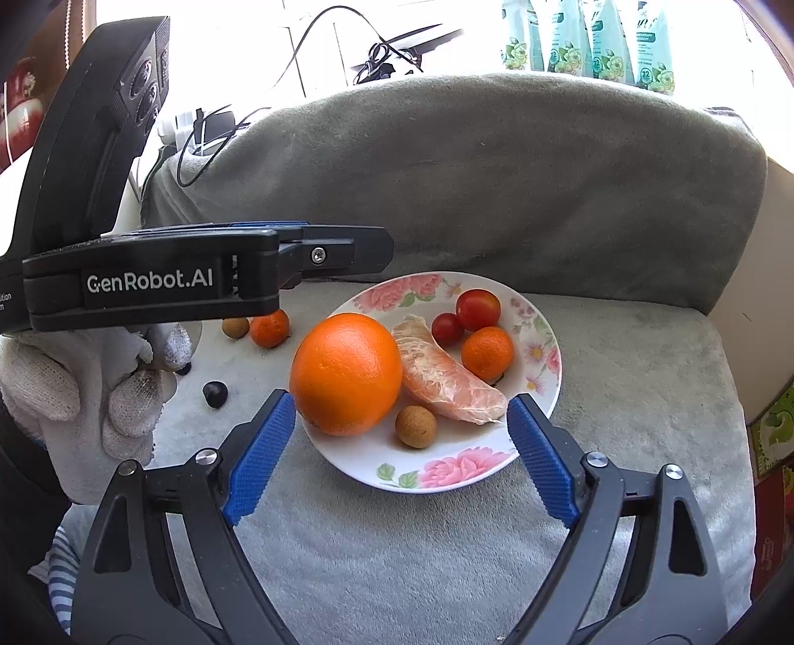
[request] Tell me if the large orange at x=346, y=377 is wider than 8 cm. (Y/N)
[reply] N
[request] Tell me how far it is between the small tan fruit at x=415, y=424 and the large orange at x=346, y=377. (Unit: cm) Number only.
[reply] 5.4
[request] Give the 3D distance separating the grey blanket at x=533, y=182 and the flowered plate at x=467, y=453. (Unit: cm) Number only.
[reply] 19.1
